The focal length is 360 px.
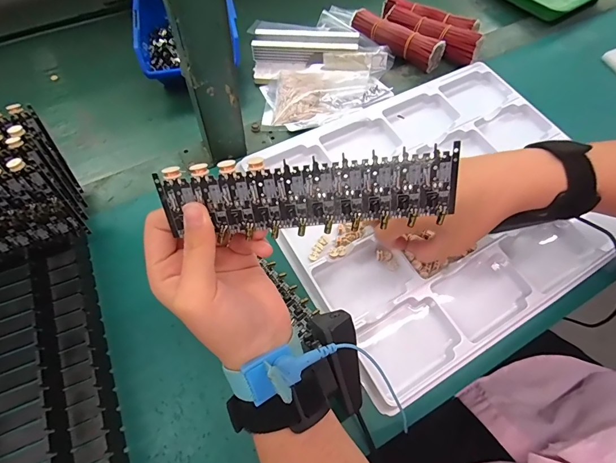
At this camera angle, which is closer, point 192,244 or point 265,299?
point 192,244

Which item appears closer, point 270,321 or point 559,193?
point 270,321

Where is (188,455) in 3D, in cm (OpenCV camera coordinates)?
(-9.1, 17.0, 27.0)

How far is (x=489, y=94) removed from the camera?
466mm

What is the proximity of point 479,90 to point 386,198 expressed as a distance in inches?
14.28

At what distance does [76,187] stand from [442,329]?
35.9cm

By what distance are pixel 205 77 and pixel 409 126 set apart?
0.24 meters

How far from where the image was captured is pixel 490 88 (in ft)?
1.54

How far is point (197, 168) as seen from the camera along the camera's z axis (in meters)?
0.19

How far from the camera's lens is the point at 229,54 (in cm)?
29.3

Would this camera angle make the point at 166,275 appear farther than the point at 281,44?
No

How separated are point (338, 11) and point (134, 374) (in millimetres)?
565

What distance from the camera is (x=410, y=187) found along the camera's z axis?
19.3cm

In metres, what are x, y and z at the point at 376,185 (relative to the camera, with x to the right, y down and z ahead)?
(0.037, -0.025, 0.194)

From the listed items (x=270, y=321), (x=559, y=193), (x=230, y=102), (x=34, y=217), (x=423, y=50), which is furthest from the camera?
(x=423, y=50)

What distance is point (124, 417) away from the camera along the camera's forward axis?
0.914 ft

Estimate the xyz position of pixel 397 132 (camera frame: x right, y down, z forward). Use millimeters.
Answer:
(106, -118, 421)

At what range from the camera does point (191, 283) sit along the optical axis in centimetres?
19.0

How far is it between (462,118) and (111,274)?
1.394ft

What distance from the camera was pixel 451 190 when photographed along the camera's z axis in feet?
0.63

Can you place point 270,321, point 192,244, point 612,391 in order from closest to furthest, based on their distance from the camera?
1. point 192,244
2. point 270,321
3. point 612,391

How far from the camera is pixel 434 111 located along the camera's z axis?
447 millimetres

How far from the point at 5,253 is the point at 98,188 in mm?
106
